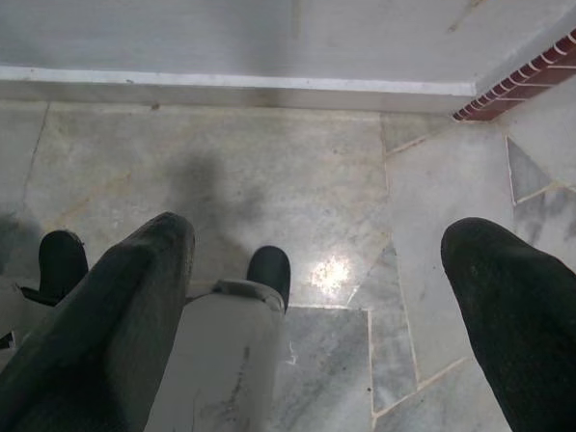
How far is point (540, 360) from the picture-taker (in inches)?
2.61

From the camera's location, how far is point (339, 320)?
63.4 cm

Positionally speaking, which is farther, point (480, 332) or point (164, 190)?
point (164, 190)

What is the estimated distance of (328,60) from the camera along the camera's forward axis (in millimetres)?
504

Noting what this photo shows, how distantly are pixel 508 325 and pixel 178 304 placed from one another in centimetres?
6.9

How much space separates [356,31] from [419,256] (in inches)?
14.66

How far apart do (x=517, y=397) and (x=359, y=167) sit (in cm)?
59.6

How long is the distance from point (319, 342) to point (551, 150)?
1.666 feet

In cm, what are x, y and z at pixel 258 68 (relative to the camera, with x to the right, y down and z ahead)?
(-4.2, -20.3, 53.6)

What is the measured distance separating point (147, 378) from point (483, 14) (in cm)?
46.2

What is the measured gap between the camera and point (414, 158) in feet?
2.152

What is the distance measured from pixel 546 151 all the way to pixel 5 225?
914 millimetres

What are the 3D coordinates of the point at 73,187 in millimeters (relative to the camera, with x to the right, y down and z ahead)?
(-357, -47, 643)

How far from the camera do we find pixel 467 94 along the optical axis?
576 millimetres

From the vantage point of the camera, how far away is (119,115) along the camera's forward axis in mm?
652

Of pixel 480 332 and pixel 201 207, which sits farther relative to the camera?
pixel 201 207

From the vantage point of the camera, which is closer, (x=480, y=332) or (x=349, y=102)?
(x=480, y=332)

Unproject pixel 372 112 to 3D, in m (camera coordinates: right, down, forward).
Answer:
(0.143, -0.175, 0.658)

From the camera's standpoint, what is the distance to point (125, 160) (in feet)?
2.124

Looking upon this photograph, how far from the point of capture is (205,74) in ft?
1.836

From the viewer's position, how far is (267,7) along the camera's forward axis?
39.3cm
